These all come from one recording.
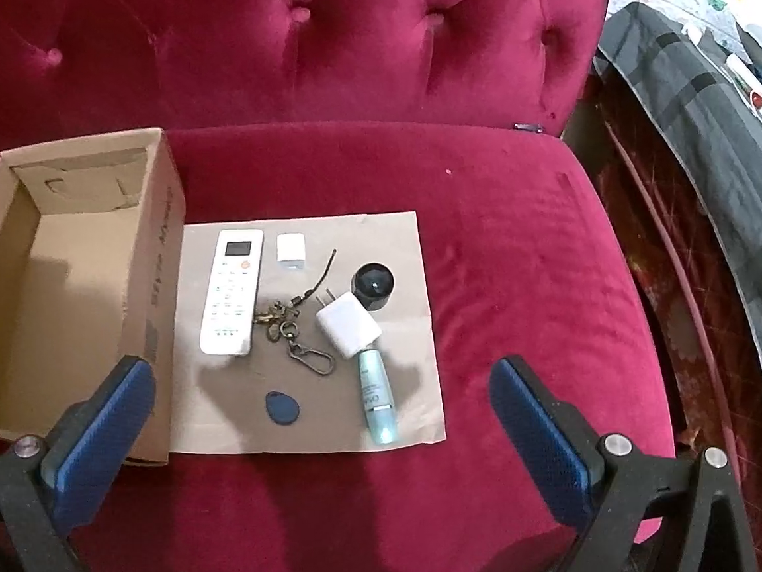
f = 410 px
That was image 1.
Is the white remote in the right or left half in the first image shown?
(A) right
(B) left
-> (B) left
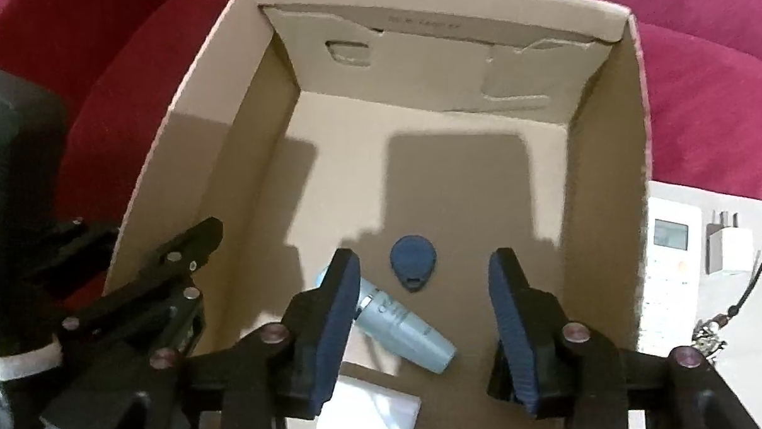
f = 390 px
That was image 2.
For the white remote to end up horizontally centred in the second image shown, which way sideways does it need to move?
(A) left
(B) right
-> (A) left
